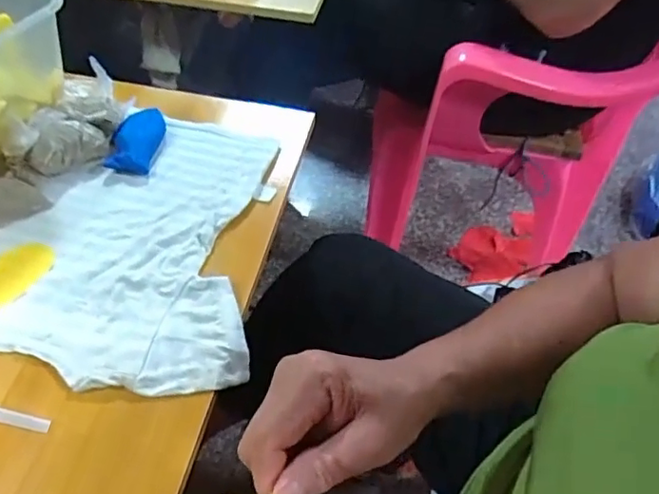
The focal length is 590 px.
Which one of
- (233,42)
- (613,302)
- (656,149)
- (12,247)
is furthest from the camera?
(656,149)

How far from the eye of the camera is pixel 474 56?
76.6cm

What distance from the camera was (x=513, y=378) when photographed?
0.36m

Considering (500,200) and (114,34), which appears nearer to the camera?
(114,34)

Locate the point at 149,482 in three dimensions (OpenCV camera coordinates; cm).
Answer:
(-13.1, 17.1, 42.5)

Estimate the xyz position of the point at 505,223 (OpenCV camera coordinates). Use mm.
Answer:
(371, -49, 1255)

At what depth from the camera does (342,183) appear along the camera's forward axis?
130.9cm

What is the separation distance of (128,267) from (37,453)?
0.17 metres

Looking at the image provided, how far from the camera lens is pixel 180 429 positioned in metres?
0.45

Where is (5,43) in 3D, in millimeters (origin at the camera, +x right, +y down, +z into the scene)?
(-309, -194, 551)

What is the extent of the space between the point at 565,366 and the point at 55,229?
0.46m

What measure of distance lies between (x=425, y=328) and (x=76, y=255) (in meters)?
0.37

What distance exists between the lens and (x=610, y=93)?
29.39 inches

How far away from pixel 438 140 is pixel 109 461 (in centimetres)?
66.7

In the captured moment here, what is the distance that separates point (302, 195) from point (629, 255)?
0.89 meters

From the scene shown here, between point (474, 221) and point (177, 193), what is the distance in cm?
80.7

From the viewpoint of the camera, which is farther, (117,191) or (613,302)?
(117,191)

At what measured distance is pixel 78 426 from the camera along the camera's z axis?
1.459ft

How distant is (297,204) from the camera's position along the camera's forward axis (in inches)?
48.72

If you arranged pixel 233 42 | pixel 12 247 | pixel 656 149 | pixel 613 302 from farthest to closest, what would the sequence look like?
pixel 656 149, pixel 233 42, pixel 12 247, pixel 613 302

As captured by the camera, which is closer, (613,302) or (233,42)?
(613,302)

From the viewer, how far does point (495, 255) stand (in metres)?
1.19

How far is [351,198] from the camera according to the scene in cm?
127.8
